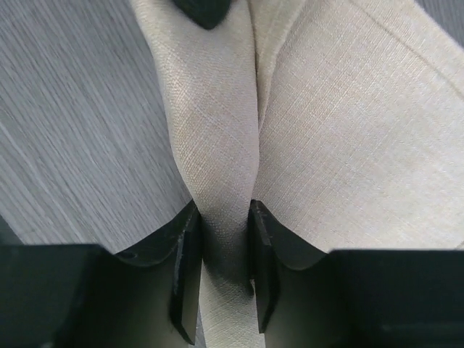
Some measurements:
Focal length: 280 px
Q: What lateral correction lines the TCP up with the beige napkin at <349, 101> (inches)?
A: Roughly 2.5 in to the right for the beige napkin at <349, 101>.
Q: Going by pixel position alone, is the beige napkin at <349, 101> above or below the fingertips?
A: In the picture, the beige napkin at <349, 101> is above the fingertips.
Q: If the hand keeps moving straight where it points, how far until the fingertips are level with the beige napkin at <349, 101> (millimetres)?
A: Around 40 mm to go.
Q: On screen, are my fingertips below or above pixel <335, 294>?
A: The fingertips appear above pixel <335, 294> in the camera image.
